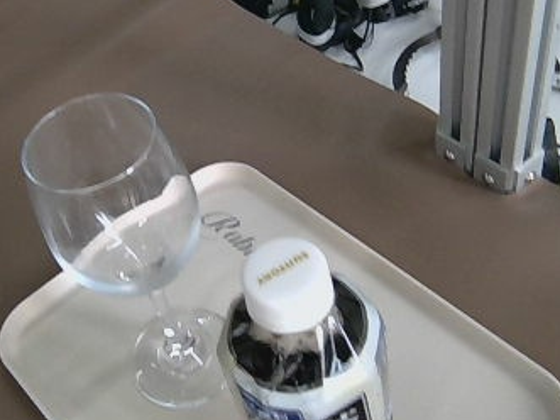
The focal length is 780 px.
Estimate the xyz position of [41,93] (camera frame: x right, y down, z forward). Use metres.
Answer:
(-0.217, -0.105, 0.693)

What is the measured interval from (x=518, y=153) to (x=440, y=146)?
0.206ft

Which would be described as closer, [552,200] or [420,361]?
[420,361]

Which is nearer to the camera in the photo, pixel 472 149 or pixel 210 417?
pixel 210 417

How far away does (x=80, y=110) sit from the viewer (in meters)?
0.365

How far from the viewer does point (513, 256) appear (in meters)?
0.513

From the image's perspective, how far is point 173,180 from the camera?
0.356m

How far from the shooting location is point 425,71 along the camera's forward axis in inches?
30.56

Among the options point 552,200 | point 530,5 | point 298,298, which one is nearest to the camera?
point 298,298

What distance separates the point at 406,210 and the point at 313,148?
0.304 feet

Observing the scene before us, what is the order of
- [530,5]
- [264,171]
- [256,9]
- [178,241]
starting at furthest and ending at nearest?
[256,9]
[264,171]
[530,5]
[178,241]

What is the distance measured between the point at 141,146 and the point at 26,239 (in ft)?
0.821

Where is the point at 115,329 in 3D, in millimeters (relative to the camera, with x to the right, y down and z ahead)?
(-110, 80, 517)

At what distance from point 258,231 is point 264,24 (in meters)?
0.237

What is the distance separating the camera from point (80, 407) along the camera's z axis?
48.2 cm

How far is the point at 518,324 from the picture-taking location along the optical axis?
0.482 m

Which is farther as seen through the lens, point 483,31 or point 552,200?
point 552,200

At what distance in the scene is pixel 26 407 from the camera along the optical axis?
19.23 inches

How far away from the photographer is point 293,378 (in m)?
0.298

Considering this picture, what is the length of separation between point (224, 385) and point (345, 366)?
0.194 meters

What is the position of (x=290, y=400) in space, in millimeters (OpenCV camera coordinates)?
(4, 73, 303)

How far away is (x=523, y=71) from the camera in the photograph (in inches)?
18.04

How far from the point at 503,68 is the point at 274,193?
0.586ft
